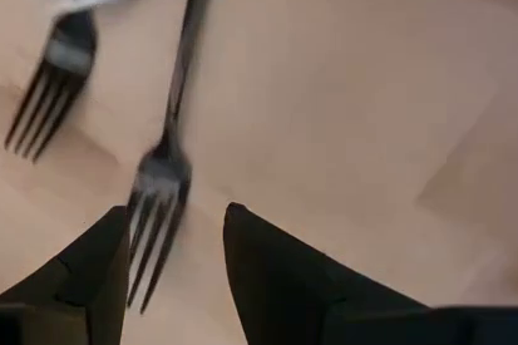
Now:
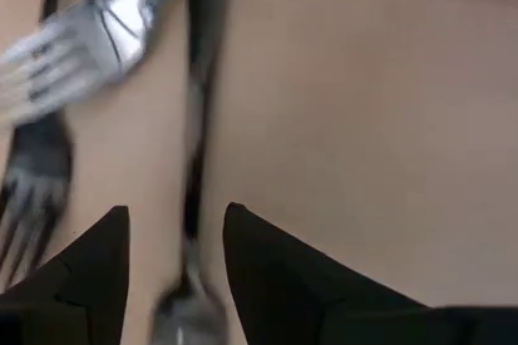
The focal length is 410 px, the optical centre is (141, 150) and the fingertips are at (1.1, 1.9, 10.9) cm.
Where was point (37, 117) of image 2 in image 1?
[76, 10]
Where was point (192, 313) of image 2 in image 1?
[164, 167]
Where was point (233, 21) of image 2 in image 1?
out of view
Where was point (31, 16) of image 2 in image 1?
out of view
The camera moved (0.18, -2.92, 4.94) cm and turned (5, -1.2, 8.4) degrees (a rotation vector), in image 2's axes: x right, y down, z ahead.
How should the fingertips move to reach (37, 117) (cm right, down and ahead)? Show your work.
Match in image 1: (76, 10)
Lens distortion: small
Without the rotation = (76, 10) rotated by (-5, 1.2, -8.4) degrees = (70, 59)
Disparity in y = 59 − 117 = -58 px
Pixels from centre = 59 − 150 = -91 px
Depth = (focal length × move down − pixels from centre × move ahead) ÷ disparity = (410 × (-2.92) − (-91) × 4.94) ÷ (-58) = (-1197.2 − (-449.54)) ÷ (-58) = -747.66 ÷ (-58) = 12.9 cm
Right of the camera = (x − centre x) × depth ÷ focal length = (37 − 141) × 12.9 ÷ 410 = -3.3 cm
Down from the camera = (y − centre y) × depth ÷ focal length = (117 − 150) × 12.9 ÷ 410 = -1.0 cm
From the fingertips = (right, down, depth) − fingertips = (-3.3, -1.0, 12.9) − (1.1, 1.9, 10.9) = (-4.4, -2.9, 2.0) cm
Between the fingers? no
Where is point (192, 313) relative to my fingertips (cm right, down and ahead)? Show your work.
Match in image 1: (164, 167)
Lens distortion: small
Without the rotation = (164, 167) rotated by (-5, 1.2, -8.4) degrees = (178, 199)
Disparity in y = 199 − 313 = -114 px
Pixels from centre = 199 − 150 = 49 px
Depth = (focal length × move down − pixels from centre × move ahead) ÷ disparity = (410 × (-2.92) − 49 × 4.94) ÷ (-114) = (-1197.2 − 242.06) ÷ (-114) = -1439.26 ÷ (-114) = 12.6 cm
Right of the camera = (x − centre x) × depth ÷ focal length = (192 − 141) × 12.6 ÷ 410 = 1.6 cm
Down from the camera = (y − centre y) × depth ÷ focal length = (313 − 150) × 12.6 ÷ 410 = 5.0 cm
From the fingertips = (right, down, depth) − fingertips = (1.6, 5.0, 12.6) − (1.1, 1.9, 10.9) = (0.5, 3.1, 1.7) cm
Between the fingers? no
